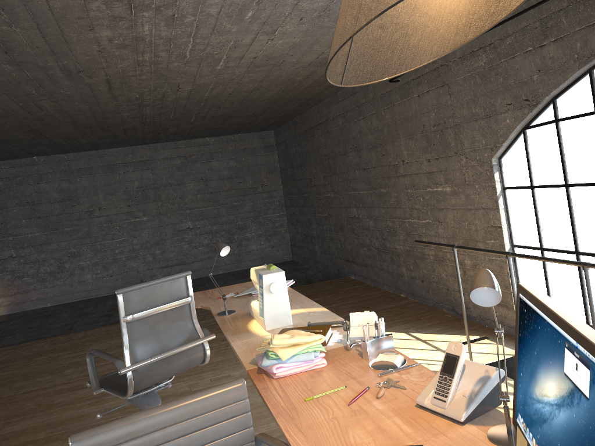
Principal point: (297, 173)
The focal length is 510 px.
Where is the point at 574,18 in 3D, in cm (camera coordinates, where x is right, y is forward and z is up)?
(164, 304, 91)

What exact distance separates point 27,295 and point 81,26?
7279 mm

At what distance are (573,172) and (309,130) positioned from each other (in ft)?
52.0

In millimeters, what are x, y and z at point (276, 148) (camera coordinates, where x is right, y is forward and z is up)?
(-407, 10122, 479)

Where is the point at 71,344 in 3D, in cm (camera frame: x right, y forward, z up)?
(-251, 568, -190)

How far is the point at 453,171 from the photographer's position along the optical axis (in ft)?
14.6

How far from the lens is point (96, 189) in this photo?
919 centimetres

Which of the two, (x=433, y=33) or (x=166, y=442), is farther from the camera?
(x=166, y=442)

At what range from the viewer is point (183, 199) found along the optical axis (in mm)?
9607

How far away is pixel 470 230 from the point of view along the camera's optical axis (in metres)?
4.31

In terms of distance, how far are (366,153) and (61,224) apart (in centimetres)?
586

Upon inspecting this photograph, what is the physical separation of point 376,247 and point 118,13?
167 inches

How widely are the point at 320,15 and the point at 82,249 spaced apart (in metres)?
7.25

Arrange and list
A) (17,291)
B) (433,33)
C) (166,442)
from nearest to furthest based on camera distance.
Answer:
(433,33) < (166,442) < (17,291)

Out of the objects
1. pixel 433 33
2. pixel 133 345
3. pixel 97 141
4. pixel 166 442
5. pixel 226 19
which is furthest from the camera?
pixel 97 141

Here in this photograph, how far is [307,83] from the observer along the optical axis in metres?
5.85

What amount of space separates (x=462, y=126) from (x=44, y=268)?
7663mm

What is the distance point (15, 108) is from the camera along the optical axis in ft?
16.2

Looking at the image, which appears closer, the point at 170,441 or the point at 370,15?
the point at 370,15

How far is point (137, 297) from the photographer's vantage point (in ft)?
8.69

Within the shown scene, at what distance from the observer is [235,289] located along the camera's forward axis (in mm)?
3594

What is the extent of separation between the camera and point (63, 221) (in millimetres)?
9009
